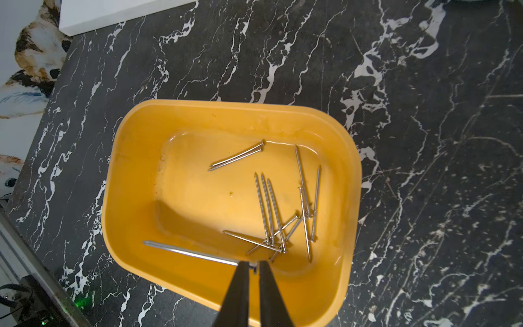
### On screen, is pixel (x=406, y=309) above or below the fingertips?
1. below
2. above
1

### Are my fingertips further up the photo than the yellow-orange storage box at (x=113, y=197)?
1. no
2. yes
1

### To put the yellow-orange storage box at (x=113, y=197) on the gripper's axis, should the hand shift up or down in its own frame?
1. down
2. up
1

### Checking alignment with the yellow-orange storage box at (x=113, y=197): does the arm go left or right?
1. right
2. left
2

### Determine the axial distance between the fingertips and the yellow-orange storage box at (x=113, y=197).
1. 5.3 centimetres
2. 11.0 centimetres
2

